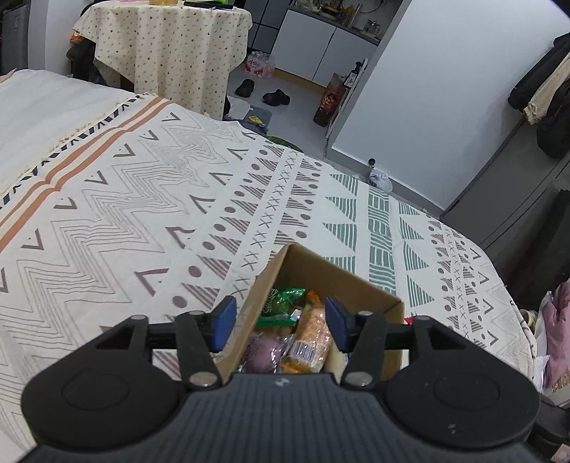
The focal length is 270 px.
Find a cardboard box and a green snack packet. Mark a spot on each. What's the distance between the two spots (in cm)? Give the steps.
Cardboard box: pixel (295, 267), depth ~ 29.3 cm
Green snack packet: pixel (281, 311), depth ~ 27.6 cm
Gap across the image ~ 4.8 cm
Depth gap = 29.3 - 27.6 = 1.7 cm
Straight-line distance = sqrt(gap across the image**2 + depth gap**2) = sqrt(4.8**2 + 1.7**2) = 5.1 cm
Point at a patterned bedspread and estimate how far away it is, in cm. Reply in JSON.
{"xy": [159, 213], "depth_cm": 36.3}
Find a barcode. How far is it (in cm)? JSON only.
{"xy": [301, 351], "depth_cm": 24.7}
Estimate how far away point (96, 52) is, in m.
0.458
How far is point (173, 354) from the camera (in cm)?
24.4
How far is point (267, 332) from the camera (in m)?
0.265
